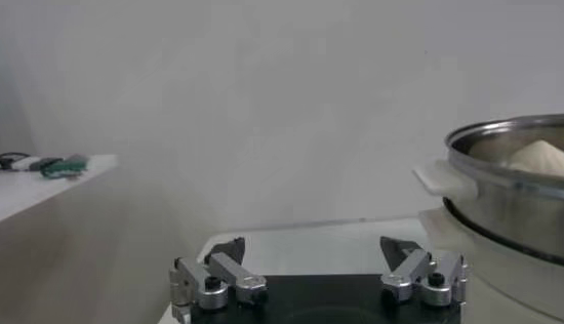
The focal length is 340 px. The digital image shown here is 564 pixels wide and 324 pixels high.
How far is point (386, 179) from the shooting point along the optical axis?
0.677 metres

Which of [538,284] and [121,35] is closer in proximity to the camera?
[538,284]

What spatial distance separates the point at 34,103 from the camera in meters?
0.686

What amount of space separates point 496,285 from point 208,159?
0.535 meters

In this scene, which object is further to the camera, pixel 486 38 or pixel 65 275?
pixel 65 275

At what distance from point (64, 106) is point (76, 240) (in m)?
0.301

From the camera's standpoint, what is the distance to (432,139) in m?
0.646

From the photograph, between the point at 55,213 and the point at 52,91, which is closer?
the point at 52,91

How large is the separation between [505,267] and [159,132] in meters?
0.612

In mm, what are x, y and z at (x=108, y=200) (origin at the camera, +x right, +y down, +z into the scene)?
(-373, 83, 736)

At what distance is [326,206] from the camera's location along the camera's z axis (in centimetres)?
70.3

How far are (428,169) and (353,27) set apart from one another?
1.117 ft

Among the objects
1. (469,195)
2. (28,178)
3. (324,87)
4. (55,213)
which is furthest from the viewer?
(55,213)

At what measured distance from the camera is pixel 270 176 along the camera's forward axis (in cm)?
69.4

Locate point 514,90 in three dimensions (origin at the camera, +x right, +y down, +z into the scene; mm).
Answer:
(430, -132, 608)

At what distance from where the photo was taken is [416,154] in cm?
65.7

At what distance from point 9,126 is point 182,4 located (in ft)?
1.447

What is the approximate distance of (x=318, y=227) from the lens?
0.697m

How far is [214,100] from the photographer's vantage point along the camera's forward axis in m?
0.657

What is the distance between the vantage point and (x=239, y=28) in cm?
61.5

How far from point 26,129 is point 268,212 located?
523mm

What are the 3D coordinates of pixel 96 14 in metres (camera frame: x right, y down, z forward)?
(-0.337, -0.268, 0.628)

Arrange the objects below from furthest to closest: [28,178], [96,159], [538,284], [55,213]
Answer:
[55,213]
[96,159]
[28,178]
[538,284]
